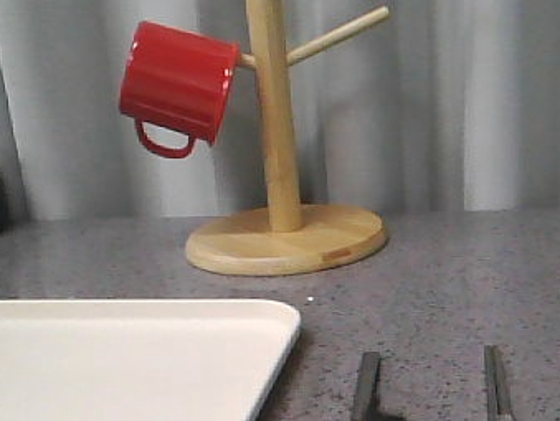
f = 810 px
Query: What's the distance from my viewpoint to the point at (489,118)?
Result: About 63.7 cm.
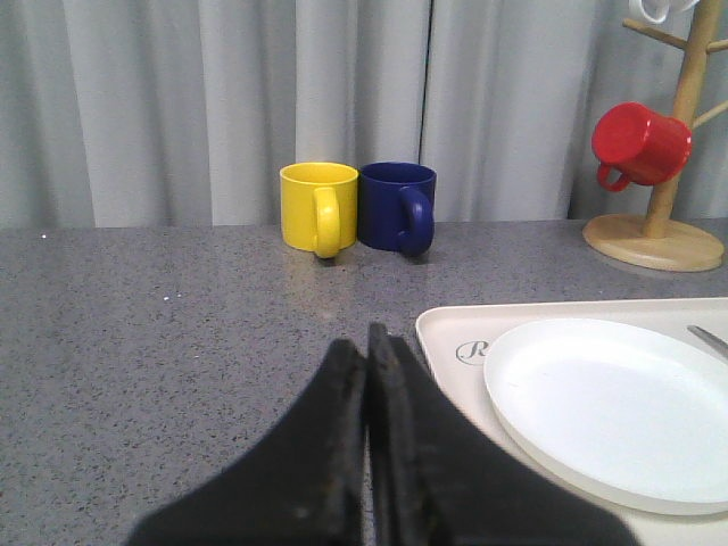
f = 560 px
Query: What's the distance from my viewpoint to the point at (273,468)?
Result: About 7.0 cm.
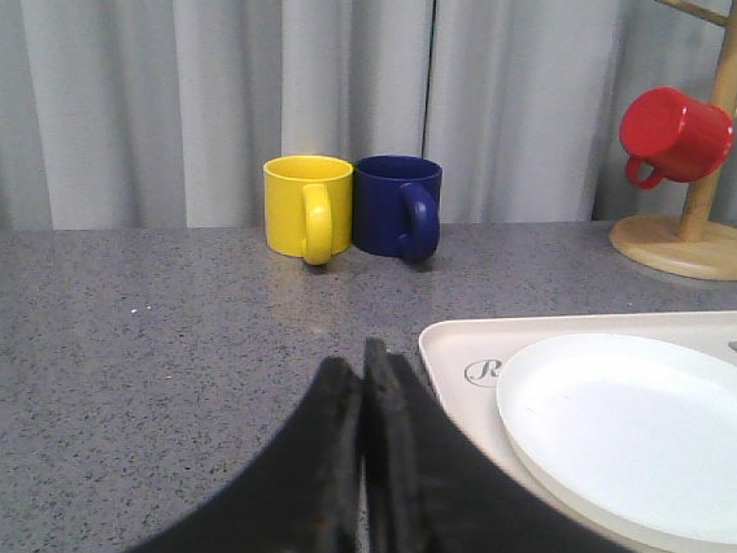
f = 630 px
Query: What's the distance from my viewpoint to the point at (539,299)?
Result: About 55.8 cm.
